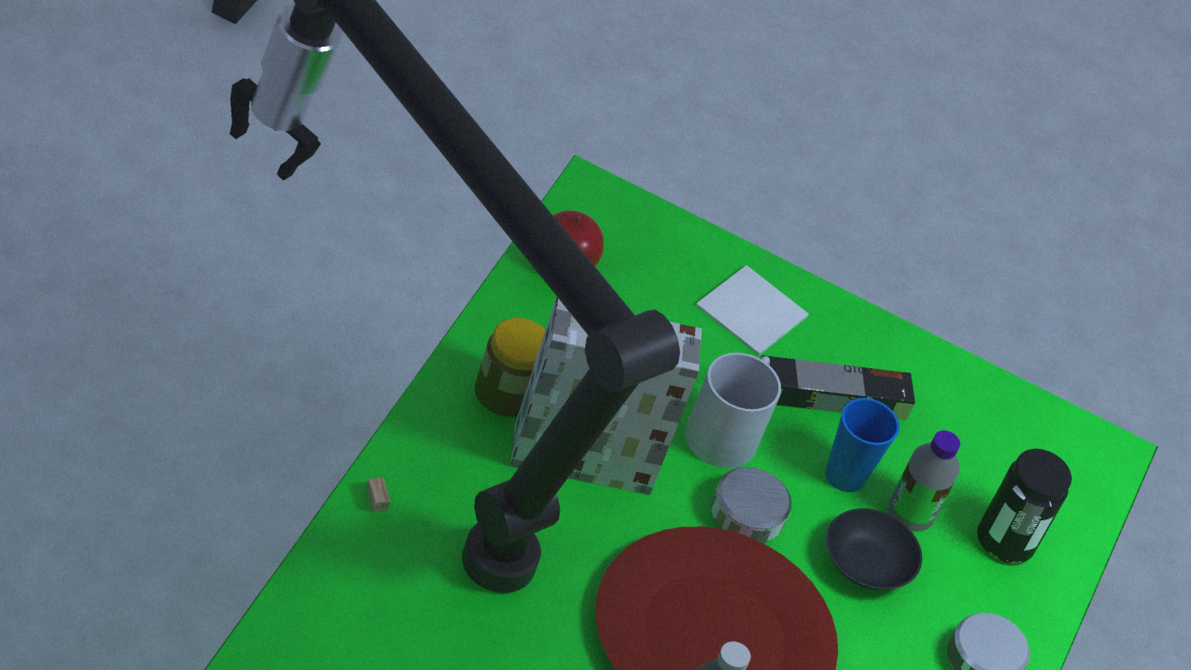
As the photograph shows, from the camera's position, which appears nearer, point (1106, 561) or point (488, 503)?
point (488, 503)

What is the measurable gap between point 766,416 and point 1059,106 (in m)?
2.13

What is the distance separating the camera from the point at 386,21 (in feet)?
9.71

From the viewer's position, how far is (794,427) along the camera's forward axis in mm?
3294

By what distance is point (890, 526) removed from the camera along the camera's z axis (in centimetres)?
320.4

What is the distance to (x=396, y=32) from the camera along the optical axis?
116.14 inches

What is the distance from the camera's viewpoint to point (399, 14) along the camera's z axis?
4.91 meters

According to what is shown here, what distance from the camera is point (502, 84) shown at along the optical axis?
4.86 m

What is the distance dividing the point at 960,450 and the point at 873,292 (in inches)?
55.97

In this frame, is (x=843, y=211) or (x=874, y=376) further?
(x=843, y=211)

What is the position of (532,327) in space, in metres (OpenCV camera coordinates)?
(-0.070, -0.008, 3.170)

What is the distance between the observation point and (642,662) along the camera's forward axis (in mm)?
3016

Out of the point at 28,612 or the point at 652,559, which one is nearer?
the point at 652,559

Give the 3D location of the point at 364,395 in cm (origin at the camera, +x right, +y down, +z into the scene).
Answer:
(-34.8, 9.2, 434.5)

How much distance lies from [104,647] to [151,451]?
1.157ft

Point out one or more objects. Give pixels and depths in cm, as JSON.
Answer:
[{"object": "box", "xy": [840, 385], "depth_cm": 330.5}, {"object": "cup", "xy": [860, 443], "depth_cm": 317.2}]

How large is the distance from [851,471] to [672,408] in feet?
0.86

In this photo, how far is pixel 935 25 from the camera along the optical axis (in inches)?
205.32
